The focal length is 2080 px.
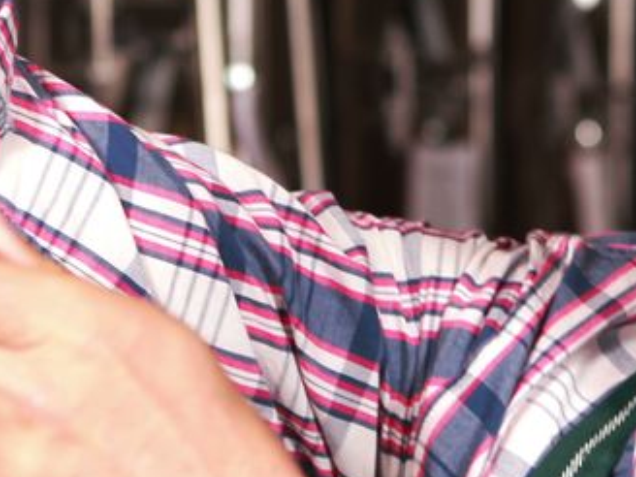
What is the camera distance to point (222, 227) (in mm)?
1390

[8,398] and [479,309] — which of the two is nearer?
[8,398]

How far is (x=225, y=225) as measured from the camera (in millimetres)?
1395

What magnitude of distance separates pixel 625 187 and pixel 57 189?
4.69 metres

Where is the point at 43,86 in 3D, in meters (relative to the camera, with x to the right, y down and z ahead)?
(-0.16, -0.09, 1.28)

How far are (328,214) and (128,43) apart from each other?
3.25 feet

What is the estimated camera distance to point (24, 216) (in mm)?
1242

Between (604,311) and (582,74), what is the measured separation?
3.72 meters

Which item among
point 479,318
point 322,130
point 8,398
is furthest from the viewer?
point 322,130

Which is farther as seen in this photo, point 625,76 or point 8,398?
point 625,76

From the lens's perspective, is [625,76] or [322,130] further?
[625,76]

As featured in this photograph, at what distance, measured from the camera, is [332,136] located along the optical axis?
325cm

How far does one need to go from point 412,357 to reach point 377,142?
2193 mm

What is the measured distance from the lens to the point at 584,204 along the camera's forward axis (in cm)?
509

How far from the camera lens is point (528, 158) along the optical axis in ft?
15.8

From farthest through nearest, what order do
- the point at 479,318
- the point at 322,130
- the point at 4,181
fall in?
the point at 322,130 > the point at 479,318 > the point at 4,181

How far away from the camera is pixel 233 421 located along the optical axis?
763mm

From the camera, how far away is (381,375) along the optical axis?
1.48 metres

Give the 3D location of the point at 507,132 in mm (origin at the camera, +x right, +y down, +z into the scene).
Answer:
(416, -233, 4609)

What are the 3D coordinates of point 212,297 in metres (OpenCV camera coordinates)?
(-0.07, 0.04, 1.38)

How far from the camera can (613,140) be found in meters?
5.28

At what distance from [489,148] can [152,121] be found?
1.98m

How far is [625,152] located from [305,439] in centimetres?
410
